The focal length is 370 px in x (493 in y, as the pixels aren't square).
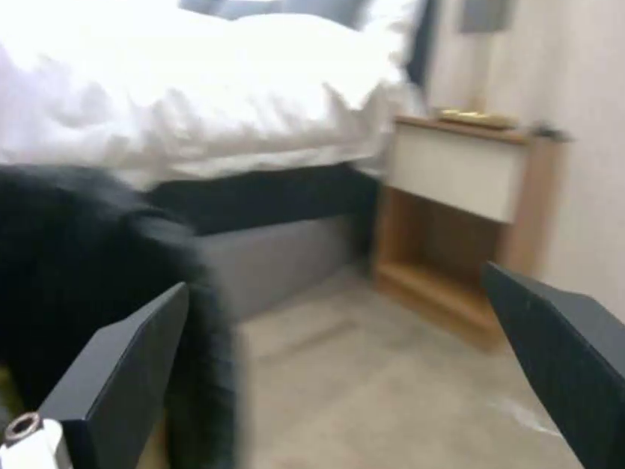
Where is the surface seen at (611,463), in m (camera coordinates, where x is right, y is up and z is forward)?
(0.064, -0.037, 0.079)

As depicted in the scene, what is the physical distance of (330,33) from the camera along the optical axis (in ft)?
3.17

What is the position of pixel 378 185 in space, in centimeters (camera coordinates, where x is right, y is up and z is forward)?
(23.4, 12.9, 132.1)

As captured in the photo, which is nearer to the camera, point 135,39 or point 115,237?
point 115,237

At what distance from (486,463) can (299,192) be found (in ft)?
2.16

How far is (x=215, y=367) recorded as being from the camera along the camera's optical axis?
0.23 meters

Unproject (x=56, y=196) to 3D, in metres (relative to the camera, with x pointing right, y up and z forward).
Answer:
(-0.174, 0.019, 0.246)

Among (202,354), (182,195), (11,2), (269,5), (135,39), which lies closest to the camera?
(202,354)

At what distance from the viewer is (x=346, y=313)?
1083mm

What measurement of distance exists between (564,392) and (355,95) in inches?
34.22

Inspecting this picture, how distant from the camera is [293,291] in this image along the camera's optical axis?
111.5 cm

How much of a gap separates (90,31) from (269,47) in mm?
373

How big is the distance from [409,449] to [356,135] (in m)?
0.61

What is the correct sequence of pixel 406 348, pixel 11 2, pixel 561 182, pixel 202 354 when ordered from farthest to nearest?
1. pixel 561 182
2. pixel 406 348
3. pixel 11 2
4. pixel 202 354

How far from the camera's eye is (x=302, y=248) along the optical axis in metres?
1.11

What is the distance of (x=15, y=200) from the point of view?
0.24 m

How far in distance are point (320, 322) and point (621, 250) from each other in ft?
2.77

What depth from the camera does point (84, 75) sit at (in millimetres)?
583

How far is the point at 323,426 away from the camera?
699mm

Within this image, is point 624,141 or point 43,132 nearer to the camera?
point 43,132

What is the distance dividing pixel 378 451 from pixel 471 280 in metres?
0.72

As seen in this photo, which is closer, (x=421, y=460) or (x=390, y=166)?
(x=421, y=460)

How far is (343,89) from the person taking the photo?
0.92 m
